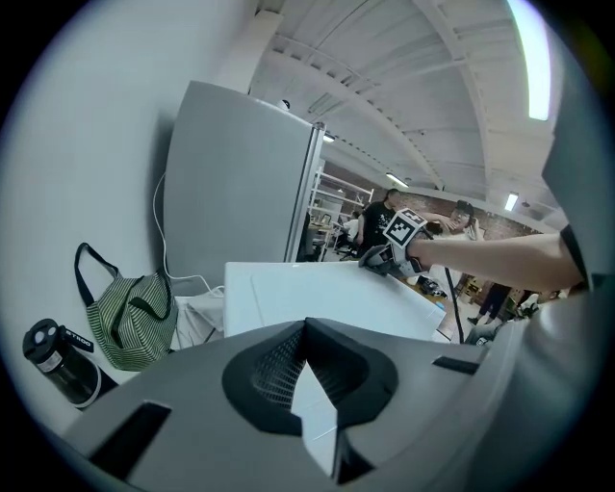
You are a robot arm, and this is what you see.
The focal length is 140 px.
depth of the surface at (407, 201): 3.889 metres
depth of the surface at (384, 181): 4.043 metres
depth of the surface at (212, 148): 0.395 metres
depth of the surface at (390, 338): 0.067 metres
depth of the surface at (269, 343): 0.069 metres
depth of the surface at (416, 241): 0.323 metres
